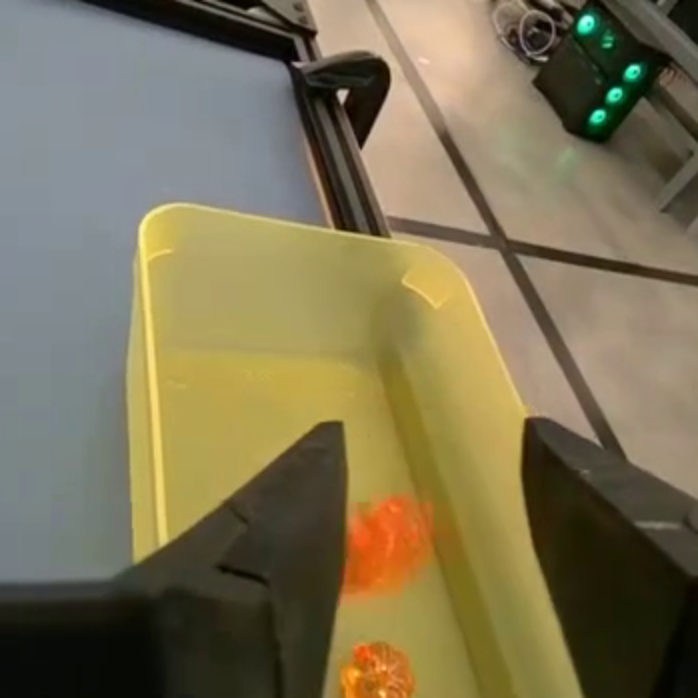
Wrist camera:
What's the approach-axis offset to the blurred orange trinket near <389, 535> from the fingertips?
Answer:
0.108 m.
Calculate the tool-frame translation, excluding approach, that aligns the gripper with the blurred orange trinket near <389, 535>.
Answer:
Left: 0.003 m, then down: 0.096 m.
